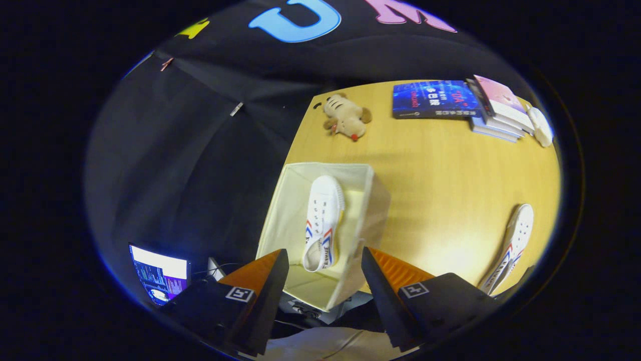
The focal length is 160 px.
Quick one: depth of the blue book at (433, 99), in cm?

32.5 centimetres.

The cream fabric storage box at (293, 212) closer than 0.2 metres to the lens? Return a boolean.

False

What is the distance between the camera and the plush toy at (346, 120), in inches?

18.2 inches.

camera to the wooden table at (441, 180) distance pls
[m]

0.313 metres.

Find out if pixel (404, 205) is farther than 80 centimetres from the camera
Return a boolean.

False

